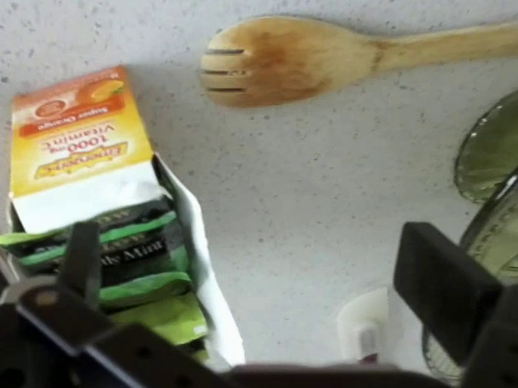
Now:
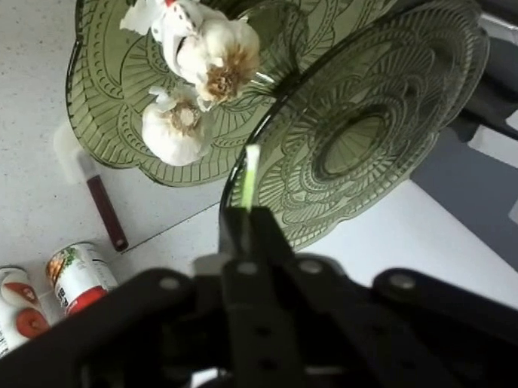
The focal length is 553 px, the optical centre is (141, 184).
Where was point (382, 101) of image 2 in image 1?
out of view
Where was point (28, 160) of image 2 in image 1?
[305, 330]
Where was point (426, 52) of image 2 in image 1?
out of view
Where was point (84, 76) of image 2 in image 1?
hidden
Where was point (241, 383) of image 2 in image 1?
on the gripper
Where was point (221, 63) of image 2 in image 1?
out of view
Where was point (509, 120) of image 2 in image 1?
out of view
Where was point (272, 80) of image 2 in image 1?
out of view
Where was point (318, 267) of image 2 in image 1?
on the gripper
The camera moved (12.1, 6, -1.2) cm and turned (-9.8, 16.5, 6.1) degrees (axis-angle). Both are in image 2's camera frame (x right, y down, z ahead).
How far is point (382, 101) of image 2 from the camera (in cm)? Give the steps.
Same point in image 1: out of view, so can't triangulate
Estimated depth ≈ 35.5 cm
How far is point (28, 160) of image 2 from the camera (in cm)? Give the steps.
Same point in image 1: (305, 330)
Lens distortion: small
Corrected for the turn = (305, 330) rotated by (9.8, -16.5, -6.1) degrees = (148, 219)
Disparity in x = 148 - 28 = 120 px
Pixels from centre = 148 - 141 = 7 px
Depth = (focal length × move right - pixels from centre × move ahead) / disparity = (553 × 12.1 - 7 × (-1.2)) / 120 = (6691.3 - (-8.4)) / 120 = 6699.7 / 120 = 55.8 cm
